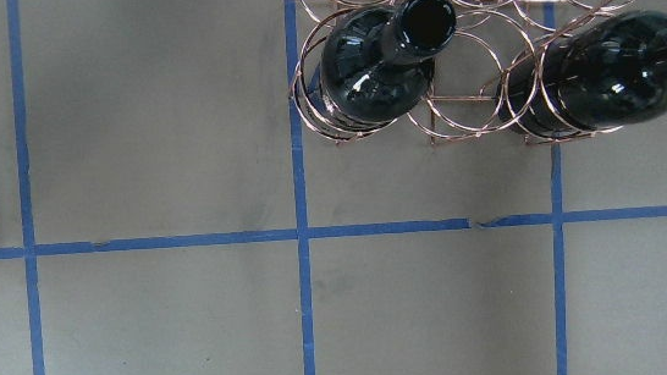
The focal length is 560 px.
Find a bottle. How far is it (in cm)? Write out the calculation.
Location: (606, 73)
Edge pixels: (585, 31), (604, 127)
Apparent size = √((604 - 585)² + (127 - 31)²) = 98 px
Real size ≈ 6.7 cm
Depth = focal length × real size / apparent size = 560 × 6.7 / 98 = 38.3 cm
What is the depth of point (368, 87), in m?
0.338
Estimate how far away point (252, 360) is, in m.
0.517
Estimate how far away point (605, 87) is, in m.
0.360
